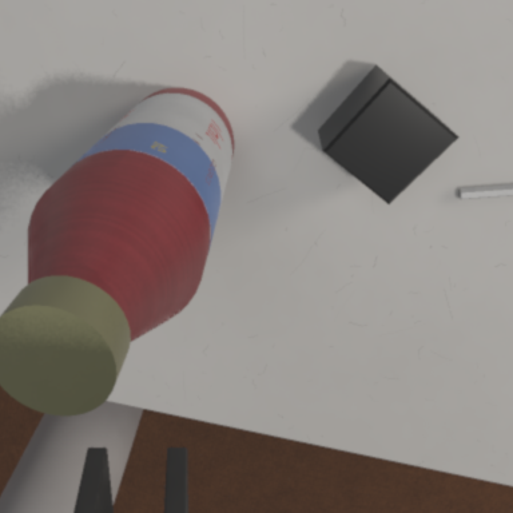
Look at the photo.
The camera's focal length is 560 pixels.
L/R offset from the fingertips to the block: 3.4 inches to the right
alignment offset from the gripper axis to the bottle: 0.4 inches to the left, then 0.9 inches up
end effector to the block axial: 6.0 inches
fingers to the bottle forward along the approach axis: 2.1 inches
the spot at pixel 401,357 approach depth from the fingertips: 7.3 inches
